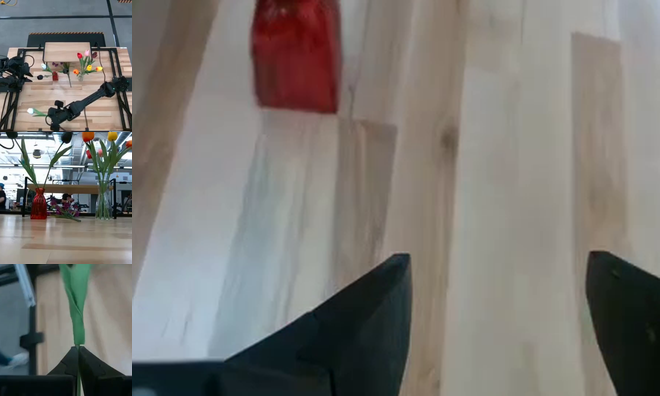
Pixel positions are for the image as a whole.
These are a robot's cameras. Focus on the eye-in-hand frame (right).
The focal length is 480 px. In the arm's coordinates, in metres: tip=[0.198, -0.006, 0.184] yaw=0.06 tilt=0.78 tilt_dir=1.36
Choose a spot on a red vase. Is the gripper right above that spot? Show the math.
Red vase: at (296, 44)
Going straight down, the gripper lands at: (396, 343)
Offset right in the picture ≈ -0.072 m
Offset up in the picture ≈ 0.151 m
Picture right, in the arm's axes = (cos(yaw), sin(yaw)) = (cos(0.06), sin(0.06)) = (0.998, 0.060)
Picture up, in the arm's axes = (-sin(yaw), cos(yaw)) = (-0.060, 0.998)
Move = offset right · picture right + offset up · picture up = -0.072 · (0.998, 0.060) + 0.151 · (-0.060, 0.998) = (-0.081, 0.146) m
Goal = tip + move = (0.198, -0.006) + (-0.081, 0.146) = (0.117, 0.140) m
Length of the move = √((-0.081)² + 0.146²) = 0.167 m
Lined up (within 0.02 m)? 0.167 ≥ 0.02, so no
